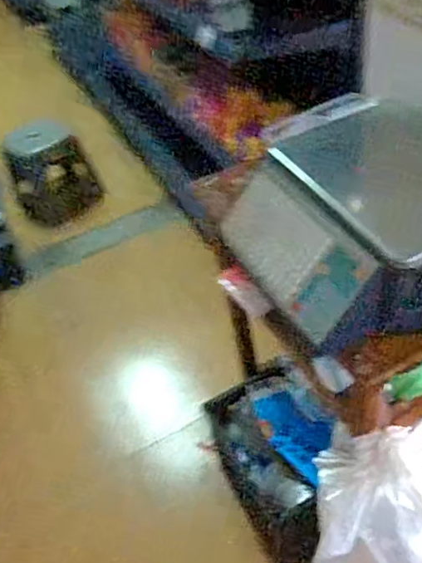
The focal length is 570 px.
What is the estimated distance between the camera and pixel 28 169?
249.7 cm

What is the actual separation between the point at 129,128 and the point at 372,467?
6.909 ft

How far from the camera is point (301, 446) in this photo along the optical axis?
4.063ft

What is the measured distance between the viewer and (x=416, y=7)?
85.8cm

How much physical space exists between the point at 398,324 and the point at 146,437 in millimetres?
1230

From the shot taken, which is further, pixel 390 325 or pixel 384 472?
pixel 384 472

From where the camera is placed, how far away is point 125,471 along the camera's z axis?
1.794 m

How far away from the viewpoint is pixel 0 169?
251.1 cm

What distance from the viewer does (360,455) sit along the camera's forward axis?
0.850 meters

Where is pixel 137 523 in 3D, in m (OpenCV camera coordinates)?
(-0.211, 0.718, 1.703)

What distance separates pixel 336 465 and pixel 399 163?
0.513 metres

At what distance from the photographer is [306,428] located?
4.087 feet

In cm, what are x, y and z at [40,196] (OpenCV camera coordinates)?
(-70.1, -35.4, 252.4)

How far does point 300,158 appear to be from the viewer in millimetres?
984

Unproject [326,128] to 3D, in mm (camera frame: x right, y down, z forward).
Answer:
(199, -261, 965)

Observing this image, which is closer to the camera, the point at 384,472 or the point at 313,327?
the point at 313,327

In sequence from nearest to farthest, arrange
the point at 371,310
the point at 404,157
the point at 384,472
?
the point at 371,310 → the point at 384,472 → the point at 404,157

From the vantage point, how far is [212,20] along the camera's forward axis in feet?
4.811

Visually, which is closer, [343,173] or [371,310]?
[371,310]

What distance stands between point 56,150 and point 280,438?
178.3 cm

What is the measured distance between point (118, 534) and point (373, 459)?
1.146 m

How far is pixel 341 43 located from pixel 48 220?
1.544m

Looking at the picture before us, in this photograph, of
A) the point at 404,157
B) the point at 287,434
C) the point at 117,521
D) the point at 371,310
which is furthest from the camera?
the point at 117,521
